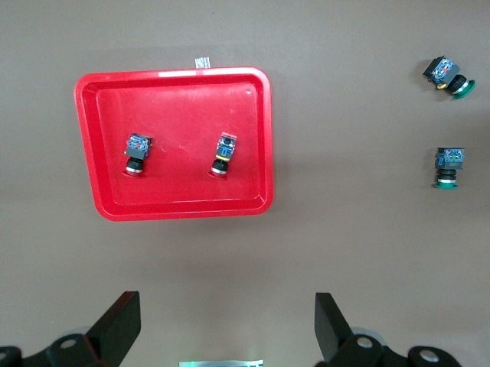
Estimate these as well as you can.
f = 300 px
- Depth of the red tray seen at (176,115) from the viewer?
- 534 mm
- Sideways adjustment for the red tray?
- 118 mm left
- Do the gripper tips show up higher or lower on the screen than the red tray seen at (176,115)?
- lower
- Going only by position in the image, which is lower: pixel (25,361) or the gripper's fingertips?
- pixel (25,361)
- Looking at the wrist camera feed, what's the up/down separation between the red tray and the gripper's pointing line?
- 159 mm up
